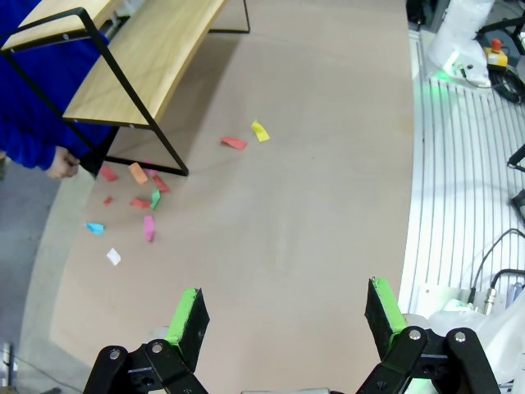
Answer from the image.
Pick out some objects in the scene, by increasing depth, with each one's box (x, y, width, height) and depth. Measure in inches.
wooden shelf: [64, 0, 162, 126], 17.3 in
white paper scrap: [107, 248, 14, 18], 19.2 in
pink paper scrap: [144, 215, 11, 27], 19.7 in
green paper scrap: [84, 223, 20, 13], 19.9 in
green paper scrap: [151, 189, 10, 21], 20.3 in
red paper scrap: [130, 199, 21, 9], 20.4 in
red paper scrap: [153, 175, 17, 18], 20.7 in
orange paper scrap: [129, 163, 19, 22], 21.1 in
red paper scrap: [221, 137, 27, 14], 21.2 in
yellow paper scrap: [252, 120, 18, 22], 21.3 in
red paper scrap: [99, 165, 19, 17], 21.6 in

